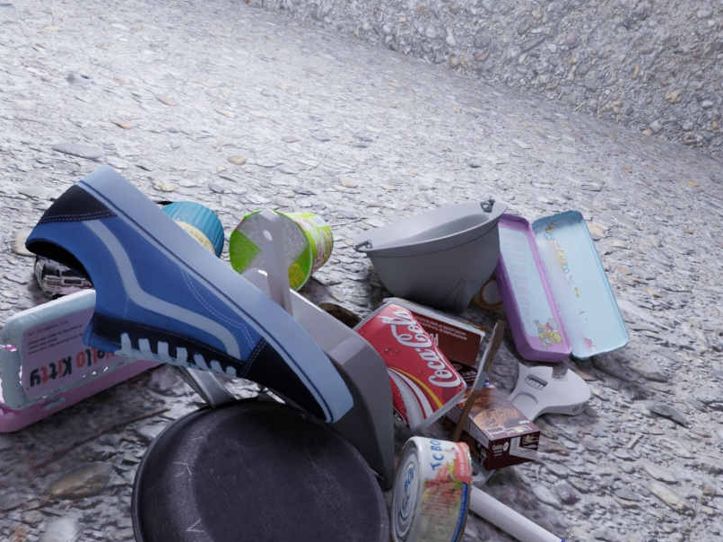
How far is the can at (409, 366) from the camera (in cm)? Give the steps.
Edges: (370, 315), (444, 414)
Actual size across the view ≈ 10.8 cm
Size in pixels = √((444 − 370)² + (414 − 315)²) = 124 px
Focal length ≈ 820 px
Distance from the camera = focal length × actual size / size in pixels = 820 × 10.8 / 124 = 71.4 cm
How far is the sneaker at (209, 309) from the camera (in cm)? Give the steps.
Edges: (63, 193), (338, 421)
Actual size across the view ≈ 24.2 cm
Size in pixels = √((338 − 63)² + (421 − 193)²) = 357 px
Distance from the camera = focal length × actual size / size in pixels = 820 × 24.2 / 357 = 55.6 cm
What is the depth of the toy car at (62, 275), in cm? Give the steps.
Edges: (35, 259), (91, 287)
Actual size across the view ≈ 6.0 cm
Size in pixels = √((91 − 35)² + (287 − 259)²) = 63 px
Distance from the camera = focal length × actual size / size in pixels = 820 × 6.0 / 63 = 78.1 cm
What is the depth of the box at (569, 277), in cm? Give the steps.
Edges: (512, 214), (558, 362)
Actual size across the view ≈ 19.3 cm
Size in pixels = √((558 − 512)² + (362 − 214)²) = 155 px
Distance from the camera = focal length × actual size / size in pixels = 820 × 19.3 / 155 = 102.1 cm
